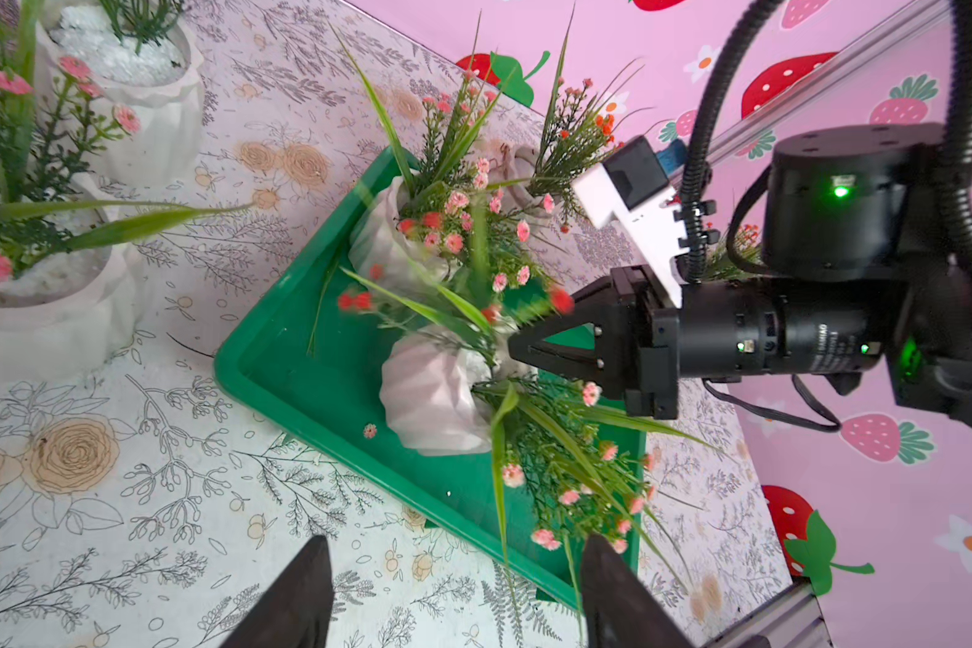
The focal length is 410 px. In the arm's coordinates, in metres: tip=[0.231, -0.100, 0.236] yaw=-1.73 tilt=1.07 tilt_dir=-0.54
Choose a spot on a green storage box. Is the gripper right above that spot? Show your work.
Green storage box: pixel (300, 380)
Where the gripper would land: (262, 548)
Offset right in the picture ≈ 0.005 m
Offset up in the picture ≈ 0.103 m
Picture right, in the arm's axes = (cos(yaw), sin(yaw)) = (cos(-1.73), sin(-1.73)) = (-0.159, -0.987)
Picture up, in the arm's axes = (-sin(yaw), cos(yaw)) = (0.987, -0.159)
Move = offset right · picture right + offset up · picture up = 0.005 · (-0.159, -0.987) + 0.103 · (0.987, -0.159) = (0.101, -0.021) m
Goal = tip + move = (0.231, -0.100) + (0.101, -0.021) = (0.332, -0.121) m
Length of the move = √(0.101² + (-0.021)²) = 0.103 m
Lined up (within 0.02 m)? 0.103 ≥ 0.02, so no
